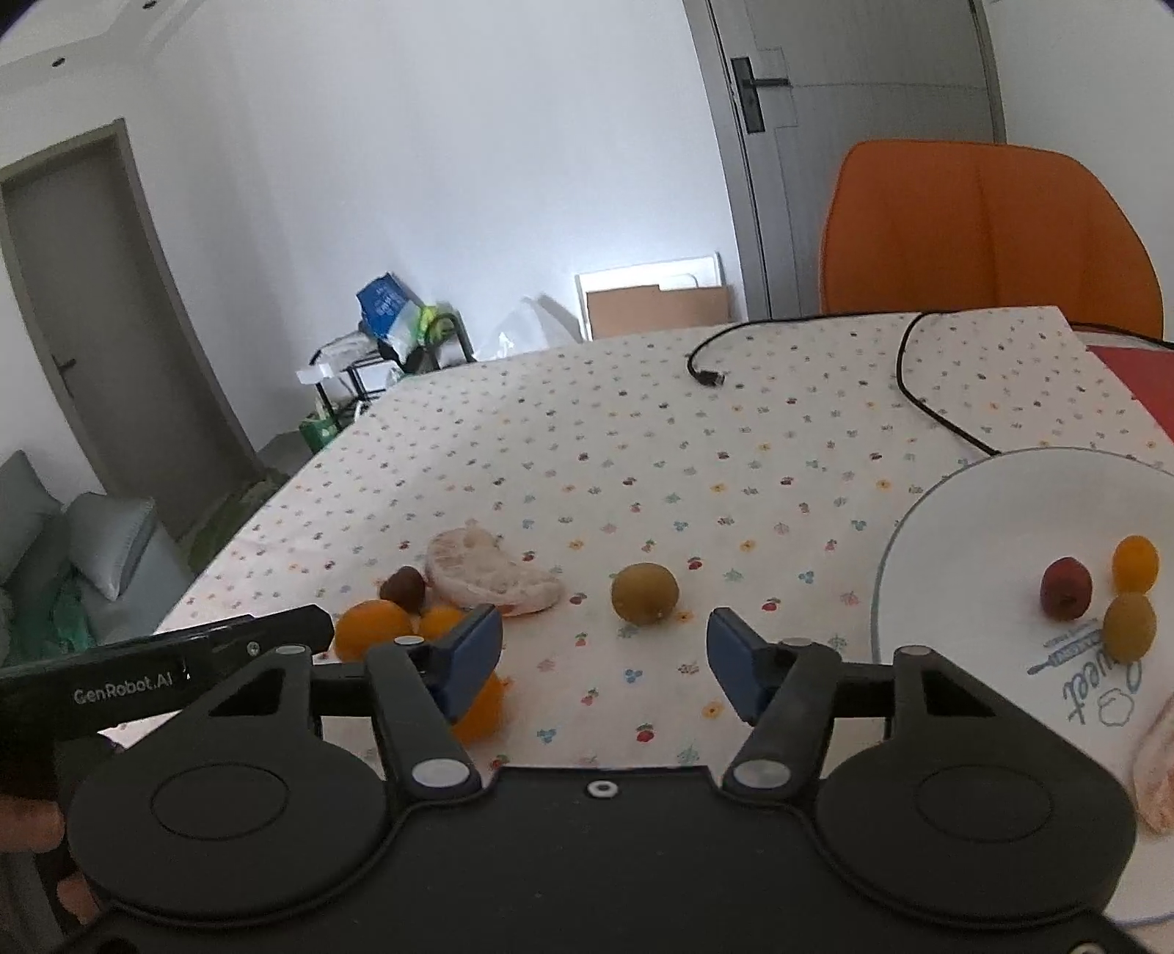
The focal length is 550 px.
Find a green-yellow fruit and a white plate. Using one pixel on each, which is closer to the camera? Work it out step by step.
Green-yellow fruit: pixel (644, 593), depth ~ 22.0 cm
White plate: pixel (976, 514), depth ~ 18.8 cm
Depths: 18.8 < 22.0
Answer: white plate
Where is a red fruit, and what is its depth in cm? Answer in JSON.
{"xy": [1066, 588], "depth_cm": 15.1}
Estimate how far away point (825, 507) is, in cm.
25.5
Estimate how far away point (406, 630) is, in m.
0.232
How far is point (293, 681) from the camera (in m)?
0.072
